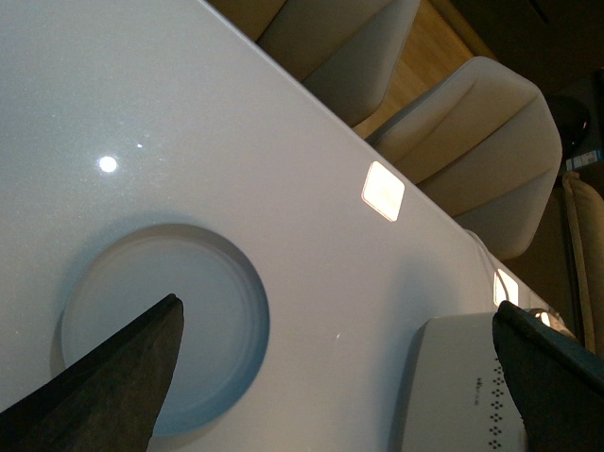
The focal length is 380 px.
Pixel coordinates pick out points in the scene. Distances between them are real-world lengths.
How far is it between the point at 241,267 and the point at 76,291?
0.169 metres

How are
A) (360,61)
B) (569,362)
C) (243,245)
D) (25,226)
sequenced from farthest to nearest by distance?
(360,61), (243,245), (25,226), (569,362)

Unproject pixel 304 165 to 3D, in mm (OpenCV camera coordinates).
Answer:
(4, -90, 563)

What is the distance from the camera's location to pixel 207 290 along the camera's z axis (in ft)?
1.354

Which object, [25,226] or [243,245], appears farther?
[243,245]

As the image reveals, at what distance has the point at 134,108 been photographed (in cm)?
43.3

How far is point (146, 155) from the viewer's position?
1.385 feet

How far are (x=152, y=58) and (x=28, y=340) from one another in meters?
0.346

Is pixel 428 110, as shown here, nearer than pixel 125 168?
No

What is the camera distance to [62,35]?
0.412m

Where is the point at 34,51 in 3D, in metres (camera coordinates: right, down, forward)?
(-0.277, -0.181, 0.390)

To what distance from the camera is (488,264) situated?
78.2cm

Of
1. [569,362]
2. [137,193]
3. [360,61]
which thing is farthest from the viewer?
[360,61]

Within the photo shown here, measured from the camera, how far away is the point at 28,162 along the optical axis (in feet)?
1.158

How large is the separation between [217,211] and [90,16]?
27.0 centimetres

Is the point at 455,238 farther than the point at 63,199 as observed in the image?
Yes

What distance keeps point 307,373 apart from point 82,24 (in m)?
0.486

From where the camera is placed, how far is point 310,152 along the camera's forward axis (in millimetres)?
578

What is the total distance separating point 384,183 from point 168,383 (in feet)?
1.988

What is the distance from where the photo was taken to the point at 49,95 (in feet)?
1.261

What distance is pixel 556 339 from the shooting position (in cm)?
8.2

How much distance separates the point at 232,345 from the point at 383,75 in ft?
1.688

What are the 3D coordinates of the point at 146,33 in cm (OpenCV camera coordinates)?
(-19.6, -24.3, 47.4)
